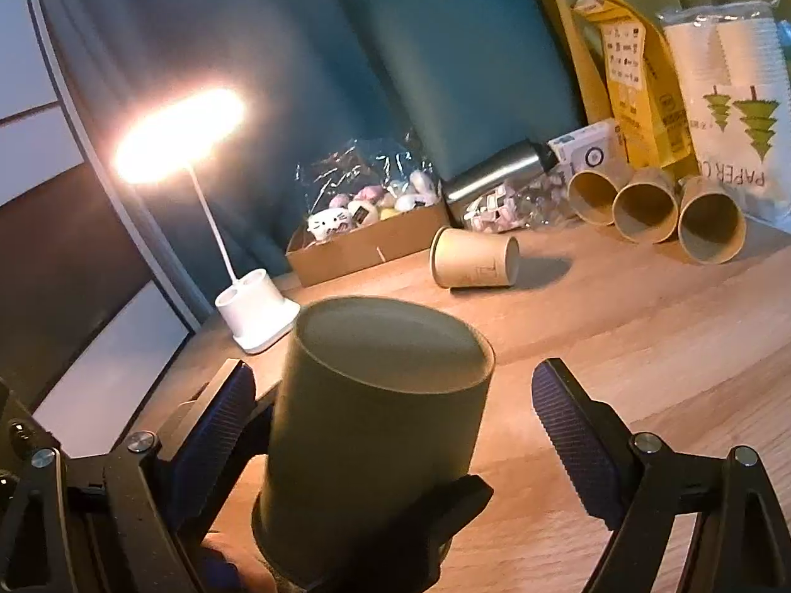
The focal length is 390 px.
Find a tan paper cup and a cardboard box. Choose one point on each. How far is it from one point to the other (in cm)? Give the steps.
Tan paper cup: at (463, 258), depth ≈ 39.0 cm
Cardboard box: at (410, 232), depth ≈ 55.6 cm
Gap across the image ≈ 5.8 cm
Depth gap = 55.6 − 39.0 = 16.6 cm
Distance = √(gap across the image² + depth gap²) = √(5.8² + 16.6²) = 17.6 cm
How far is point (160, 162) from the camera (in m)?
0.370
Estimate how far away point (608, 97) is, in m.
0.481
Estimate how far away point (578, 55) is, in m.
0.455
